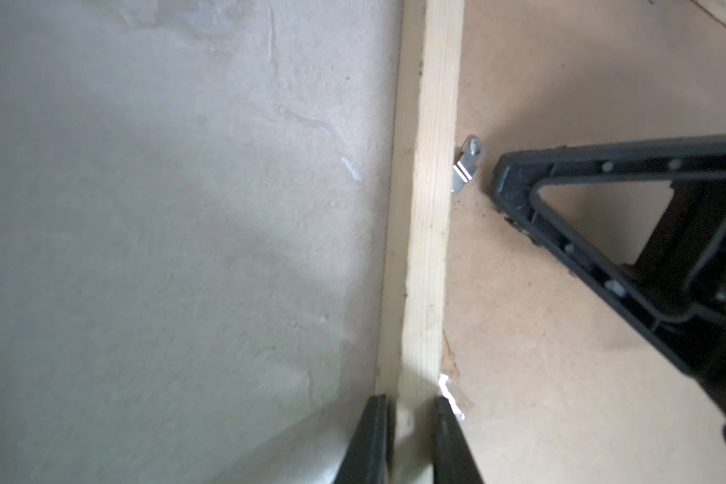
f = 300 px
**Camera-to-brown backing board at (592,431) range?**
Around 5.5 inches

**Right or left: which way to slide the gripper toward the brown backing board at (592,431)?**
Right

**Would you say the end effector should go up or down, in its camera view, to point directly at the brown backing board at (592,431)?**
Down

